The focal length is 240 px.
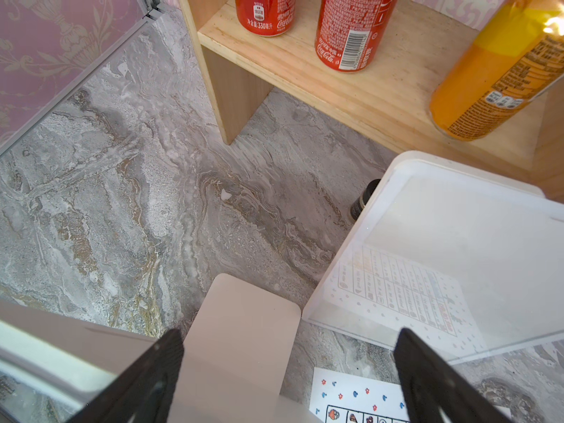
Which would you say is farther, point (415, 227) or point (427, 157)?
point (415, 227)

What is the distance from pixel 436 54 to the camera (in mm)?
269

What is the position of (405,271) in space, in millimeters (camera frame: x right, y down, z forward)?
(113, 51, 216)

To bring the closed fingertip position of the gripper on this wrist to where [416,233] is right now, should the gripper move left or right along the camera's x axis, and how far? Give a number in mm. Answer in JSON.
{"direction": "right", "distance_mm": 100}

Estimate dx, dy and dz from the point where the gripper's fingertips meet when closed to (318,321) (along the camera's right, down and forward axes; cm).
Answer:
(5.5, 10.8, 27.0)

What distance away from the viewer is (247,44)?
0.260 meters

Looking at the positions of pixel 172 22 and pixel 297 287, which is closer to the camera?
pixel 297 287

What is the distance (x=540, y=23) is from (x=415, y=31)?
0.548 feet

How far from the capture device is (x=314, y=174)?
1.500ft

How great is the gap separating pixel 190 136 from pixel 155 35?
0.275 metres

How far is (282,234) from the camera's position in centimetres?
41.9

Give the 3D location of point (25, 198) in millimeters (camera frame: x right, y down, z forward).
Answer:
(-441, -21, 415)

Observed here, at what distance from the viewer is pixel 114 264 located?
38.9cm

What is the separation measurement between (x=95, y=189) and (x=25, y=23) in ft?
1.043

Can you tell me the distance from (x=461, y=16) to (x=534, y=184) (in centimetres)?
26.4

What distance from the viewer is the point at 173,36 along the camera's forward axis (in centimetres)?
54.5

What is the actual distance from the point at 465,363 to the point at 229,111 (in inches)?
21.23

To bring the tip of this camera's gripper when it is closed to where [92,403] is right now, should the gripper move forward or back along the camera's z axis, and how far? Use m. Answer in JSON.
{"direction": "back", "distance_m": 0.034}

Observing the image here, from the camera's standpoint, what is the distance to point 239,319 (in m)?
0.363

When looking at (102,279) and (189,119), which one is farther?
(189,119)

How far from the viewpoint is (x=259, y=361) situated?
1.137ft

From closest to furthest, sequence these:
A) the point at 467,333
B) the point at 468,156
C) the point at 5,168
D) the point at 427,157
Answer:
the point at 427,157 < the point at 468,156 < the point at 467,333 < the point at 5,168

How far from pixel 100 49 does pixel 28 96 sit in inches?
7.08

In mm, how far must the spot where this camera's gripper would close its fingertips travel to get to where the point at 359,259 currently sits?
144

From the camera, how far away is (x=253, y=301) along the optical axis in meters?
0.375

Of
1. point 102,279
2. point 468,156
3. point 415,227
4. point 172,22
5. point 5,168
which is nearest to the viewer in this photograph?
point 415,227

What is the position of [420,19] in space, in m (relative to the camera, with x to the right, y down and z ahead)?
(0.171, -0.221, 0.286)
